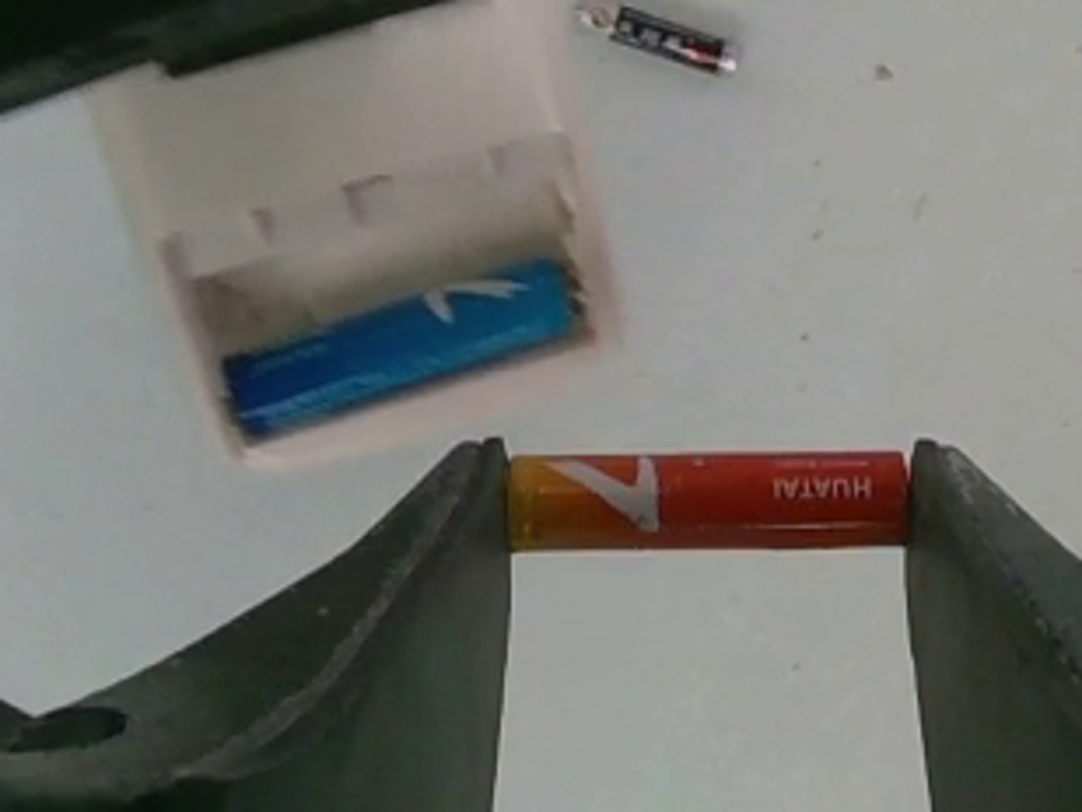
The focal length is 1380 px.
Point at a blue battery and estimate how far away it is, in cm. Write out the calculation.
Location: (400, 344)
Edges: (236, 403), (571, 291)
Size in pixels = sqrt((571 - 236)^2 + (403 - 291)^2) = 353 px
True size ≈ 4.3 cm
Distance from the camera = focal length * true size / size in pixels = 1380 * 4.3 / 353 = 16.8 cm
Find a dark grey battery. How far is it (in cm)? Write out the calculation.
Location: (653, 36)
Edges: (577, 9), (737, 63)
Size in pixels = sqrt((737 - 577)^2 + (63 - 9)^2) = 169 px
True size ≈ 4.3 cm
Distance from the camera = focal length * true size / size in pixels = 1380 * 4.3 / 169 = 35.1 cm
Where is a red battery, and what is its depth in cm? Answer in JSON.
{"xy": [709, 498], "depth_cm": 14.0}
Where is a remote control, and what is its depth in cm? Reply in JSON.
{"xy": [341, 159], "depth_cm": 16.1}
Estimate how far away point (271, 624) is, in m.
0.096
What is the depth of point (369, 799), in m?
0.085
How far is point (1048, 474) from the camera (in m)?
0.364
